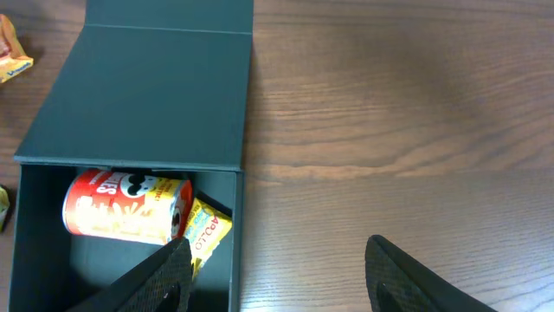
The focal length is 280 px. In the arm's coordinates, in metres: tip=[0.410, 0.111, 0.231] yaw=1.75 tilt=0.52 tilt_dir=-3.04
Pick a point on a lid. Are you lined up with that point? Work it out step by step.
Lid: pixel (143, 108)
Spot straight below the gripper: (266, 202)
Offset right in the image ≈ -0.125 m
Offset up in the image ≈ 0.097 m
Image right, in the arm's axes = (cos(yaw), sin(yaw)) = (cos(1.75), sin(1.75)) = (-0.178, 0.984)
Image up, in the arm's axes = (-sin(yaw), cos(yaw)) = (-0.984, -0.178)
Move = offset right × image right + offset up × image up = -0.125 × (-0.178, 0.984) + 0.097 × (-0.984, -0.178) = (-0.073, -0.140) m
Goal = tip + move = (0.410, 0.111) + (-0.073, -0.140) = (0.337, -0.029) m
Distance to move = √((-0.073)² + (-0.140)²) = 0.158 m
Lined up (within 0.02 m)? 0.158 ≥ 0.02, so no
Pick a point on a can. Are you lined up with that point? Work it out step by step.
Can: pixel (124, 206)
Spot straight below the gripper: (266, 202)
Offset right in the image ≈ -0.133 m
Offset up in the image ≈ 0.001 m
Image right, in the arm's axes = (cos(yaw), sin(yaw)) = (cos(1.75), sin(1.75)) = (-0.178, 0.984)
Image up, in the arm's axes = (-sin(yaw), cos(yaw)) = (-0.984, -0.178)
Move = offset right × image right + offset up × image up = -0.133 × (-0.178, 0.984) + 0.001 × (-0.984, -0.178) = (0.023, -0.131) m
Goal = tip + move = (0.410, 0.111) + (0.023, -0.131) = (0.433, -0.020) m
Distance to move = √(0.023² + (-0.131)²) = 0.133 m
Lined up (within 0.02 m)? 0.133 ≥ 0.02, so no
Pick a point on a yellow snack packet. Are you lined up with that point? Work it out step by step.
Yellow snack packet: pixel (16, 61)
Spot straight below the gripper: (266, 202)
Offset right in the image ≈ -0.278 m
Offset up in the image ≈ 0.155 m
Image right, in the arm's axes = (cos(yaw), sin(yaw)) = (cos(1.75), sin(1.75)) = (-0.178, 0.984)
Image up, in the arm's axes = (-sin(yaw), cos(yaw)) = (-0.984, -0.178)
Move = offset right × image right + offset up × image up = -0.278 × (-0.178, 0.984) + 0.155 × (-0.984, -0.178) = (-0.103, -0.301) m
Goal = tip + move = (0.410, 0.111) + (-0.103, -0.301) = (0.307, -0.190) m
Distance to move = √((-0.103)² + (-0.301)²) = 0.318 m
Lined up (within 0.02 m)? 0.318 ≥ 0.02, so no
